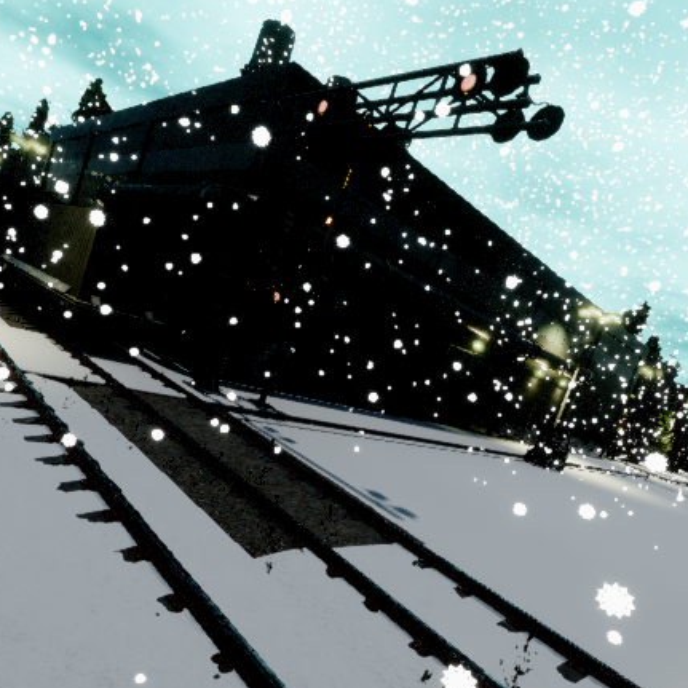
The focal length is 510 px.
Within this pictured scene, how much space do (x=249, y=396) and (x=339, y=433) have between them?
3260 millimetres

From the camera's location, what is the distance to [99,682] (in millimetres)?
3345

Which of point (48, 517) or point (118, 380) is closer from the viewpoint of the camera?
point (48, 517)

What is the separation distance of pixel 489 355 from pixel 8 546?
29261 millimetres

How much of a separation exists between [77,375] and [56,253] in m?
3.61

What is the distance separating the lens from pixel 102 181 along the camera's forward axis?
2878cm

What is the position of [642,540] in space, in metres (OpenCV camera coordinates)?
(9.61, 6.46, 17.19)

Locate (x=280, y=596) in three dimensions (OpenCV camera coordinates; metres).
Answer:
(-0.73, 2.86, 5.53)

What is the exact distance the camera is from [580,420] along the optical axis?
4387 cm

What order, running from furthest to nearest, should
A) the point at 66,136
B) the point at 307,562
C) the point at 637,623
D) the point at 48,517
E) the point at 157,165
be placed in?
the point at 66,136, the point at 157,165, the point at 637,623, the point at 307,562, the point at 48,517

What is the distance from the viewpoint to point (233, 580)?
5.33 meters

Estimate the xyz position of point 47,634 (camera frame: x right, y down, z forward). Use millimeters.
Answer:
(-2269, 2225, 3549)

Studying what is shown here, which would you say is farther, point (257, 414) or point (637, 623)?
point (257, 414)

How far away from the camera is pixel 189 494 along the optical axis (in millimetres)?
7572

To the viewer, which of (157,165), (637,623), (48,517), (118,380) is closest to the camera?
(48,517)

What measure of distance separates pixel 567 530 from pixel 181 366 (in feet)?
44.2

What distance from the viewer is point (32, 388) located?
8.71m

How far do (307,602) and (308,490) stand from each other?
12.8ft

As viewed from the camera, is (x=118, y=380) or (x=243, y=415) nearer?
(x=118, y=380)

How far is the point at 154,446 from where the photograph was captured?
354 inches

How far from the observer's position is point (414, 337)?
83.7 feet

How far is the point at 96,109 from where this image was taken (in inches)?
1651

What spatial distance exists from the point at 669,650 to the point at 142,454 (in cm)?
923
